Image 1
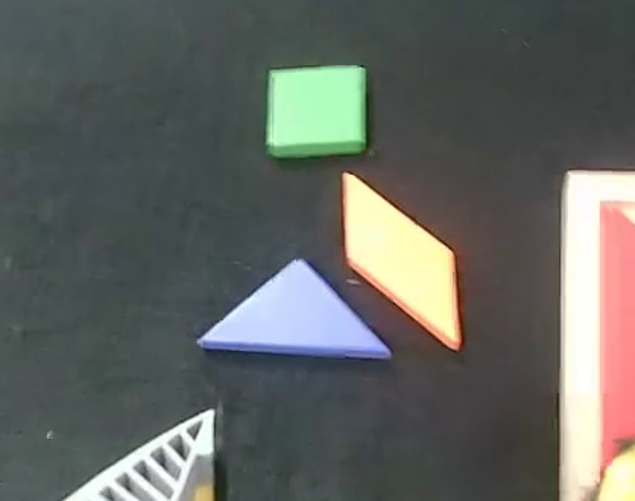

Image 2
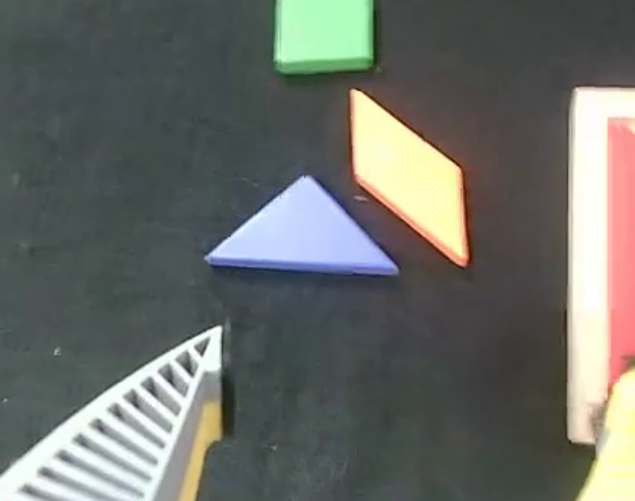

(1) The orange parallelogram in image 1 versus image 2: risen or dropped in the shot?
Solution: dropped
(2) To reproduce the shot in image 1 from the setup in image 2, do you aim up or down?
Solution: up
